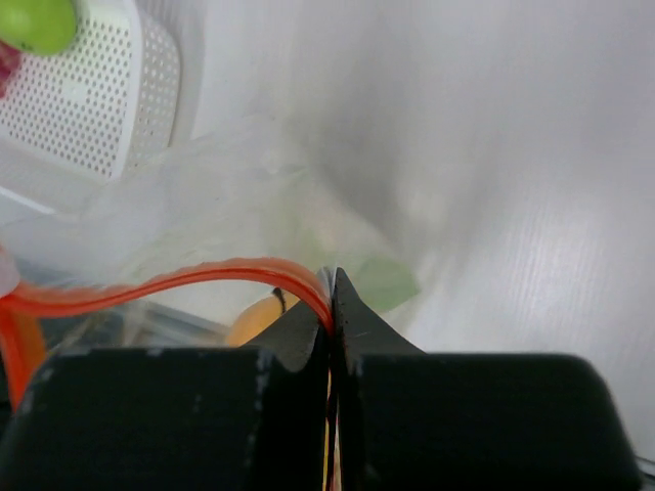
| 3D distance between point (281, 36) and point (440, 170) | 198 mm |
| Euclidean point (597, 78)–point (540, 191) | 95 mm |
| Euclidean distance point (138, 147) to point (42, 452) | 385 mm |
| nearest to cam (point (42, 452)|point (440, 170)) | point (42, 452) |
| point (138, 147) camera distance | 371 mm |
